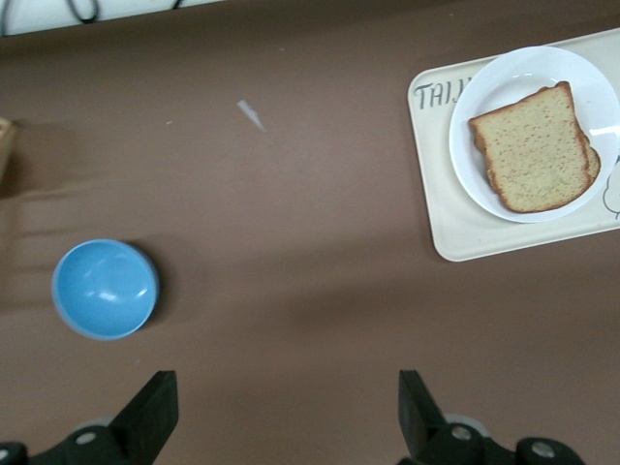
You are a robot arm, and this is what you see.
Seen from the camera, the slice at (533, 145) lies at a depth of 18 inches.
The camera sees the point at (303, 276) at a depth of 21 inches.
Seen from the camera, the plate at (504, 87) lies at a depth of 20 inches.
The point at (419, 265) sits 21 inches from the camera.
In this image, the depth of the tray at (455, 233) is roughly 21 inches.
